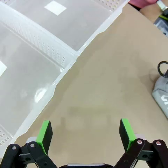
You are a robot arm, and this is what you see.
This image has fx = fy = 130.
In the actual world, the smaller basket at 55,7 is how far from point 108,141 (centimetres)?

Approx. 35.7 cm

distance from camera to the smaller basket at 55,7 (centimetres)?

Approx. 29.0 cm

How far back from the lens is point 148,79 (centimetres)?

Approx. 29.7 cm

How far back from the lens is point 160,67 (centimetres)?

Approx. 31.1 cm

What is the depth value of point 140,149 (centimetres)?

Approx. 8.1 cm

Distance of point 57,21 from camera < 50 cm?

Yes

